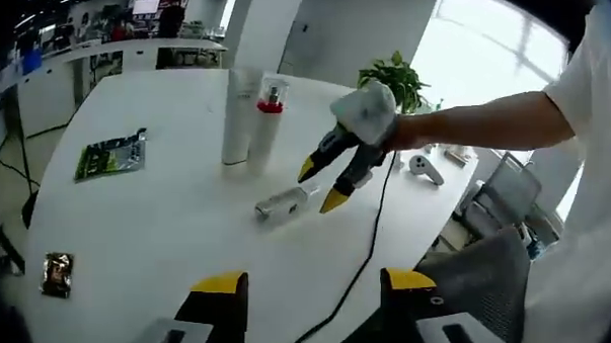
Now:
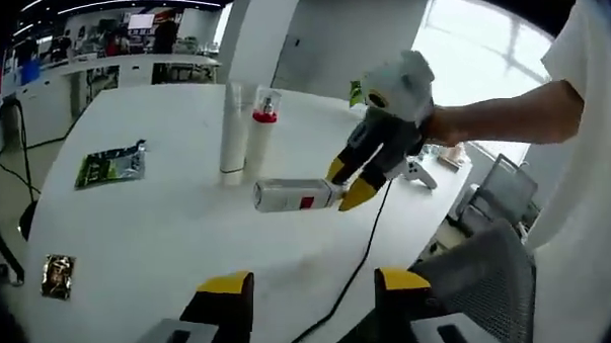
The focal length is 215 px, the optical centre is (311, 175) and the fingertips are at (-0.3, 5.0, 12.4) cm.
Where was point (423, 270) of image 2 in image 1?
[428, 270]
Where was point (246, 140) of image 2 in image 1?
[250, 130]
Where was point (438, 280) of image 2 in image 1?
[443, 281]
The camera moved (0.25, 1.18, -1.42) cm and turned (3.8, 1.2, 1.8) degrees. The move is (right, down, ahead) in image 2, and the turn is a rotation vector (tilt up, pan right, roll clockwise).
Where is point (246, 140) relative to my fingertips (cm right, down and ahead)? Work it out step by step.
Same point in image 1: (250, 130)
Lens distortion: small
Without the rotation = (250, 130) rotated by (-3.8, -1.2, -1.8) degrees = (245, 146)
Disparity in y = 146 - 140 = 6 px, too small to triangulate
Depth by eye ~ 32.9 cm
Right of the camera ~ -10.3 cm
Down from the camera ~ -5.7 cm
From the fingertips = (right, down, depth) - fingertips = (-10.3, -5.7, 32.9) - (-0.3, 5.0, 12.4) = (-10.0, -10.7, 20.5) cm
Is that point where the fingertips would close? no
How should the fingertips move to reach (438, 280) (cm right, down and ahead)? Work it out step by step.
Same point in image 1: (443, 281)
Lens distortion: too large to triangulate
Depth by eye ~ 23.1 cm
Right of the camera ~ 17.5 cm
Down from the camera ~ 14.5 cm
From the fingertips = (right, down, depth) - fingertips = (17.5, 14.5, 23.1) - (-0.3, 5.0, 12.4) = (17.8, 9.5, 10.7) cm
Is that point where the fingertips would close? no
